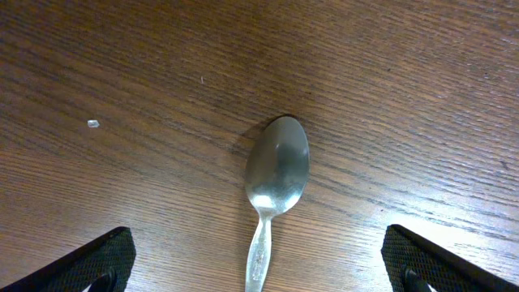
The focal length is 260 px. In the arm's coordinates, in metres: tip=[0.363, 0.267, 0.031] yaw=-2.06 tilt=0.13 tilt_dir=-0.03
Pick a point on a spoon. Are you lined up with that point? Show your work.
Spoon: at (276, 170)
Spot straight below the gripper: (261, 203)
Gap right in the picture ≈ 0.007 m
Gap up in the picture ≈ 0.015 m
Picture right, in the arm's axes = (cos(yaw), sin(yaw)) = (cos(-2.06), sin(-2.06)) = (-0.470, -0.883)
Picture up, in the arm's axes = (-sin(yaw), cos(yaw)) = (0.883, -0.470)
Move = gap right × picture right + gap up × picture up = 0.007 × (-0.470, -0.883) + 0.015 × (0.883, -0.470) = (0.010, -0.013) m
New position = tip + move = (0.363, 0.267) + (0.010, -0.013) = (0.373, 0.254) m
Distance to move = √(0.010² + (-0.013)²) = 0.016 m
Lined up (within 0.02 m)? 0.016 < 0.02, so yes
